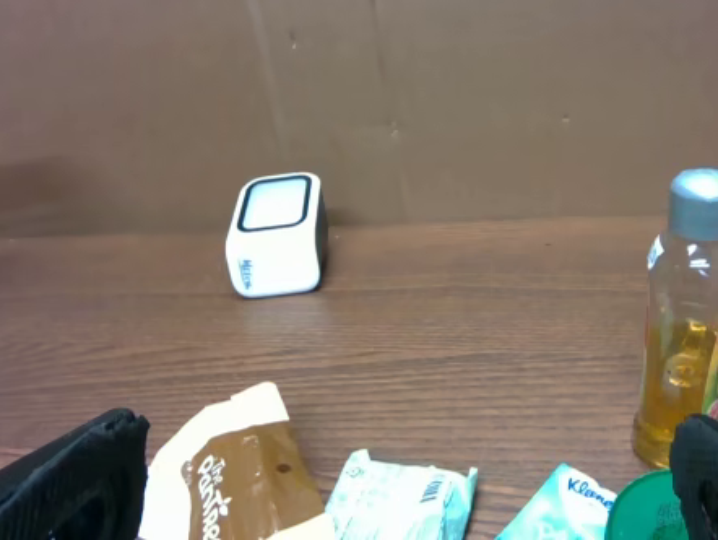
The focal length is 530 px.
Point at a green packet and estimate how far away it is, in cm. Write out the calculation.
Pixel: (398, 501)
Edge pixels: (333, 491), (468, 515)
Apparent span = √((468 − 333)² + (515 − 491)²) = 137 px
Actual span ≈ 7.2 cm
Depth = focal length × actual span ÷ apparent span = 530 × 7.2 ÷ 137 = 27.9 cm
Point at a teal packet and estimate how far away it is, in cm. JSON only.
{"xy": [564, 514], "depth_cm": 24.6}
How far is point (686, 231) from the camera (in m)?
0.243
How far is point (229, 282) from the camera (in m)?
0.569
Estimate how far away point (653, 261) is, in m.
0.258
